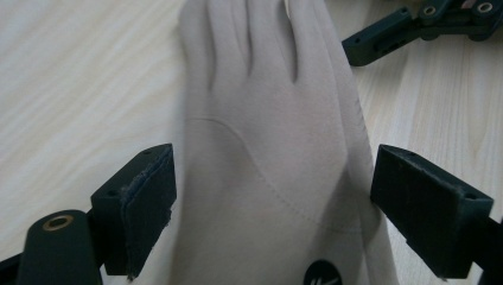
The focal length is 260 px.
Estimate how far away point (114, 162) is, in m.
0.13
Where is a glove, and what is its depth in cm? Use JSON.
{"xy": [284, 223], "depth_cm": 10.0}
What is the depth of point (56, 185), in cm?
12.2
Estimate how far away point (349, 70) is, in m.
0.14
